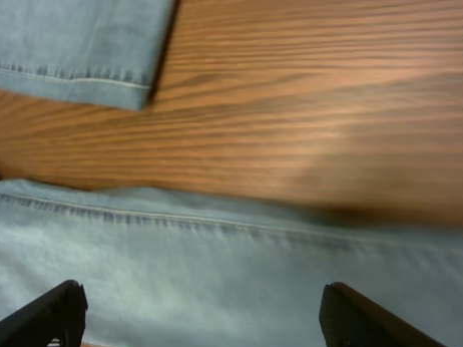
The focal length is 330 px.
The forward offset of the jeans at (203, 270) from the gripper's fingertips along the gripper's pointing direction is 15.0 centimeters.
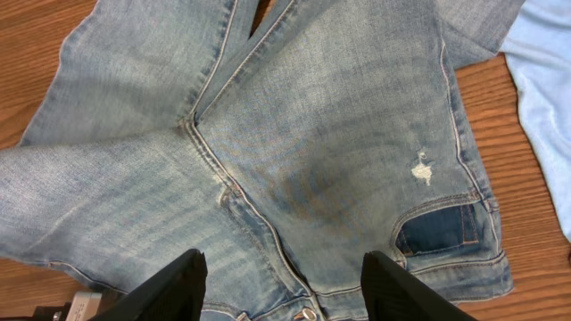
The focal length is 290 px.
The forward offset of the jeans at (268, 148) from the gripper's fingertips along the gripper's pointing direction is 18.9 centimeters.
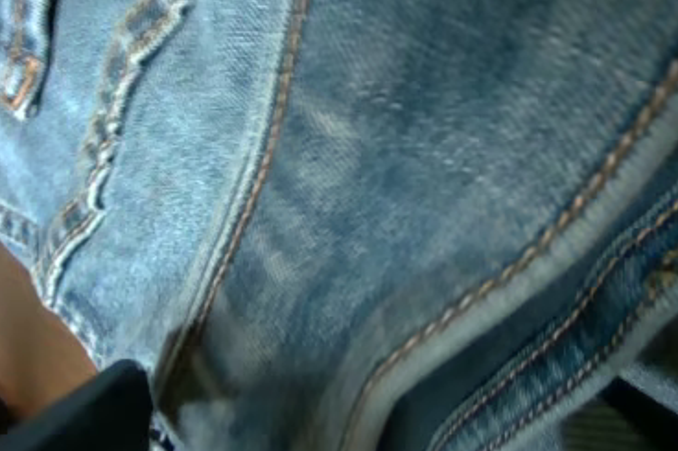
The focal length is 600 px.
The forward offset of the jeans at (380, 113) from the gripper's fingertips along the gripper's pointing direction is 1.0 centimeters.
